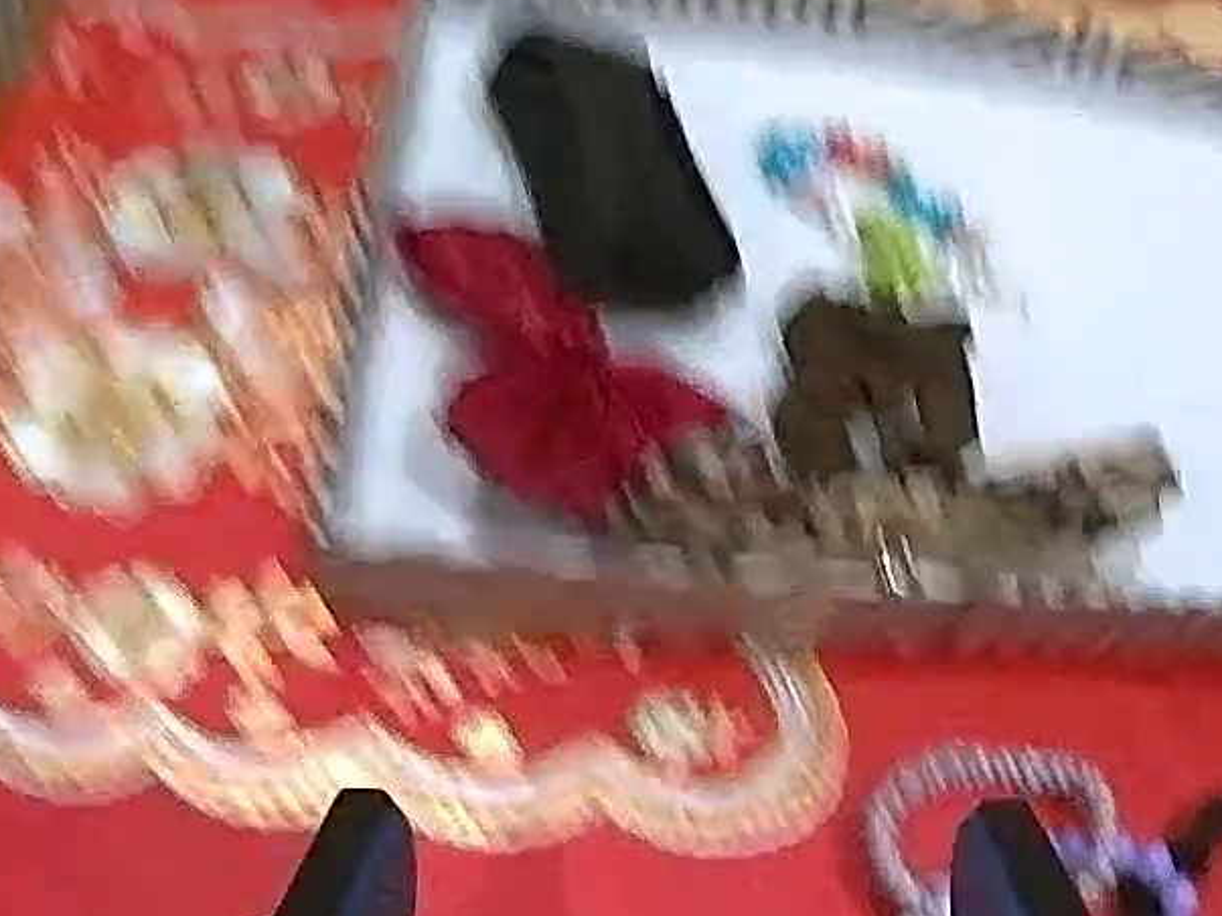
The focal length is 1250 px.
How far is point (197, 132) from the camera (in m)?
0.37
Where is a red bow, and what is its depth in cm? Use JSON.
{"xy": [552, 418], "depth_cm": 28.9}
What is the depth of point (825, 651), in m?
0.30
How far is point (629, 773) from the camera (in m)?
0.28
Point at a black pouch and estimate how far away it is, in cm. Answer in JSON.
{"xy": [631, 225], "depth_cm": 31.5}
